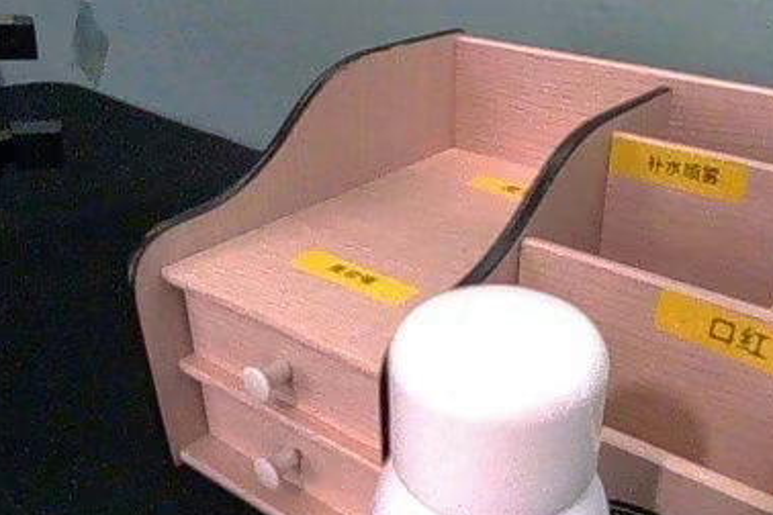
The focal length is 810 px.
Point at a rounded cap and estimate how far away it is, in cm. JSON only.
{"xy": [497, 370], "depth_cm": 12.2}
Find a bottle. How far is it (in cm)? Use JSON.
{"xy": [487, 509], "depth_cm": 12.7}
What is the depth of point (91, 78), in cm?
77.1
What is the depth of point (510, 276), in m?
0.257
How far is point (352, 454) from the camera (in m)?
0.259
